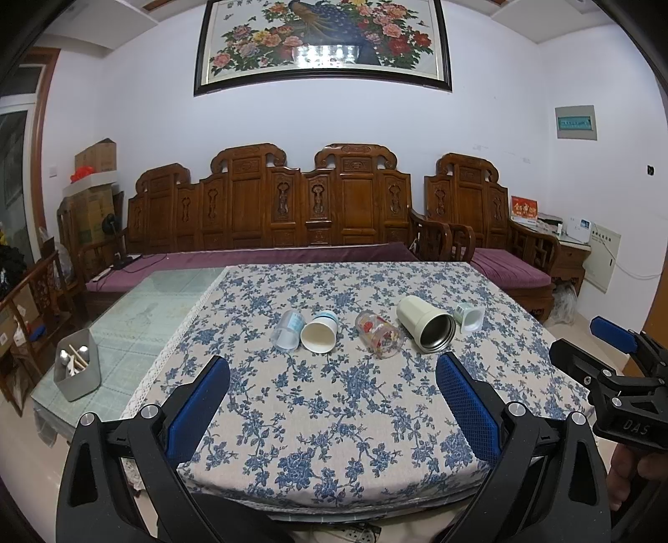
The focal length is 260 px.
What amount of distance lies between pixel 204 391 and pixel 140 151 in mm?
2227

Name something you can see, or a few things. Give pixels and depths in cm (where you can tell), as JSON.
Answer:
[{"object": "clear plastic cup", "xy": [287, 331]}, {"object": "white paper cup", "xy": [320, 332], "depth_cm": 49.5}, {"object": "bare glass tabletop", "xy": [167, 300]}, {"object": "small pale green cup", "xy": [470, 318], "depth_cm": 54.4}, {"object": "blue-floral tablecloth", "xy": [334, 409], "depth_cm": 37.3}, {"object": "cream steel-lined tumbler", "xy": [425, 324], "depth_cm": 46.3}]

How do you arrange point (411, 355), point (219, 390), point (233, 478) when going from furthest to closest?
point (411, 355), point (233, 478), point (219, 390)

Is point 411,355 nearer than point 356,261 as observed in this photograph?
Yes

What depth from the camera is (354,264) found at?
95.3 centimetres

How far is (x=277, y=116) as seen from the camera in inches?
54.46

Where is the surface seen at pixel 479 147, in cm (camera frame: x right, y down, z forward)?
(105.0, -98.3, 144.0)

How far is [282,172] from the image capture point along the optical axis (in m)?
1.499

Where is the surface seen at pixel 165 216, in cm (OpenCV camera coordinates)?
(-120.8, -48.7, 151.9)

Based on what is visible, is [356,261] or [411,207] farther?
[411,207]

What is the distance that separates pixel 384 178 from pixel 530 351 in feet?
4.434

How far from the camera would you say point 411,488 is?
0.253 metres

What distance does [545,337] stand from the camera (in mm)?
495

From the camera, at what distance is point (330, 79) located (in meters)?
1.291

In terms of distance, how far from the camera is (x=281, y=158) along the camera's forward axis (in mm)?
1478

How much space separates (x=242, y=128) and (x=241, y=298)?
1.315m

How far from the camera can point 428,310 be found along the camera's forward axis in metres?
0.491

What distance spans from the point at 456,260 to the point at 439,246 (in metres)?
0.161
